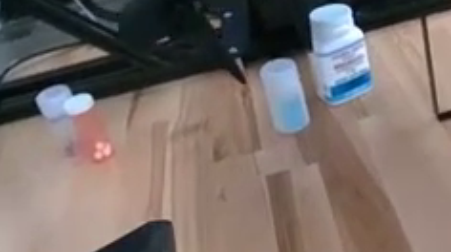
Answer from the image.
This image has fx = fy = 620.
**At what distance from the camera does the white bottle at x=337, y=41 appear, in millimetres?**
542mm

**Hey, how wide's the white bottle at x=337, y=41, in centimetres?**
4.9cm

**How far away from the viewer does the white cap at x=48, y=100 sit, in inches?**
22.4in

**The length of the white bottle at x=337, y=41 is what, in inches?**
3.5in

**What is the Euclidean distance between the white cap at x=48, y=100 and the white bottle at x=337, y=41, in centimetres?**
27.2cm

